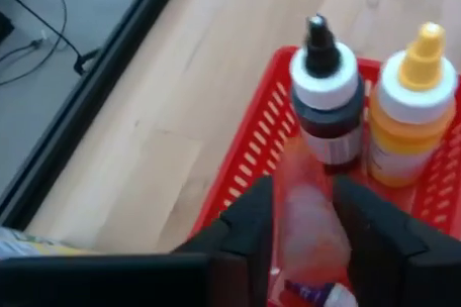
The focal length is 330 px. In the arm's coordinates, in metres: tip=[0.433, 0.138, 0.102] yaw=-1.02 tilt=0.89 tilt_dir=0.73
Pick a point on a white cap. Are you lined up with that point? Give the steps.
White cap: at (306, 231)
Spot straight below the gripper: (325, 242)
Offset right in the image ≈ 0.003 m
Offset up in the image ≈ -0.018 m (as if seen from straight overhead; perspective puts the point's pixel above the landing spot)
Image right, in the arm's axes = (cos(yaw), sin(yaw)) = (cos(-1.02), sin(-1.02)) = (0.523, -0.852)
Image up, in the arm's axes = (-sin(yaw), cos(yaw)) = (0.852, 0.523)
Move = offset right × image right + offset up × image up = 0.003 × (0.523, -0.852) + (-0.018) × (0.852, 0.523) = (-0.014, -0.012) m
Goal = tip + move = (0.433, 0.138) + (-0.014, -0.012) = (0.419, 0.126) m
Length of the move = √((-0.014)² + (-0.012)²) = 0.018 m
Lined up (within 0.02 m)? 0.018 < 0.02, so yes
